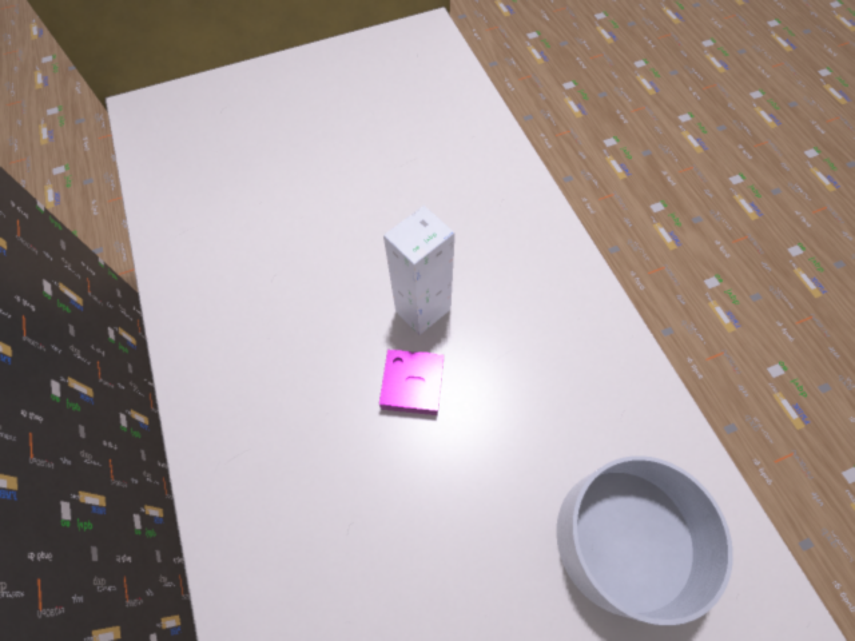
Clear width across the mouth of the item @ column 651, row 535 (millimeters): 135
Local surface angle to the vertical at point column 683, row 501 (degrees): 1
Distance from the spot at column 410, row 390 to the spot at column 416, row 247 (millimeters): 175
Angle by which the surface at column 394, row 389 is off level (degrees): 0
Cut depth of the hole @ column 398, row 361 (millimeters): 8
